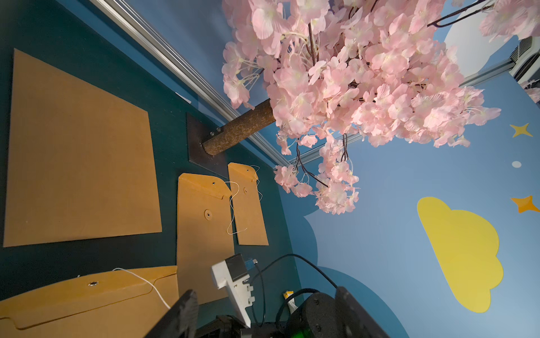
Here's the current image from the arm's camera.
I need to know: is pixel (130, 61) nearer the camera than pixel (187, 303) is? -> nope
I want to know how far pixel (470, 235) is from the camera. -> 62.1 centimeters, roughly.
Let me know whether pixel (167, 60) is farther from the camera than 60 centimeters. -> nope
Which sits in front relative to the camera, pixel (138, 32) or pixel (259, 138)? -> Going with pixel (138, 32).
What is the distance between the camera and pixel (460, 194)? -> Roughly 65.4 centimeters from the viewpoint.
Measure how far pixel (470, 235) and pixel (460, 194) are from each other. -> Straight line: 13.0 centimeters.
